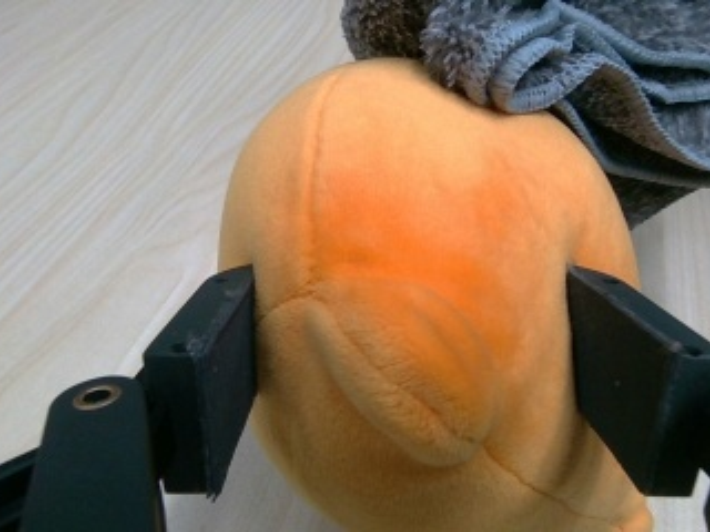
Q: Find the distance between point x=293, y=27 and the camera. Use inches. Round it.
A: 14 inches
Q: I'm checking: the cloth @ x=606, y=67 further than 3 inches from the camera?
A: yes
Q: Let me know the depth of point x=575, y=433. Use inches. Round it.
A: 3 inches
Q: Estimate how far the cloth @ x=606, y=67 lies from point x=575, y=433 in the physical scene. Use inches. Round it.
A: 3 inches
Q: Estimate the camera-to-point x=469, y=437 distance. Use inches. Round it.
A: 3 inches
